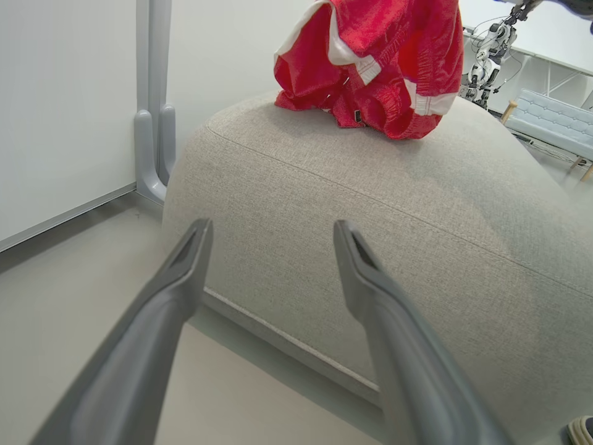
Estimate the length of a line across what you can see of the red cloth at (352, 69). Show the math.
Real size ≈ 20.5 cm
Edge pixels: (274, 69), (462, 69)
Size in pixels = 462 - 274 = 188 px
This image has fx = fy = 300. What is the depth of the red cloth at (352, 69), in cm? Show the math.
Distance from the camera = focal length * real size / size in pixels = 300 * 20.5 / 188 = 32.7 cm
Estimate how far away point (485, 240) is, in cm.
27.9
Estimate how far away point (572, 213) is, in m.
0.328
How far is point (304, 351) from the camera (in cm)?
38.8
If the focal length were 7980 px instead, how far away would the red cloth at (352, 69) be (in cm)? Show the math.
Distance from the camera = focal length * real size / size in pixels = 7980 * 20.5 / 188 = 870.2 cm
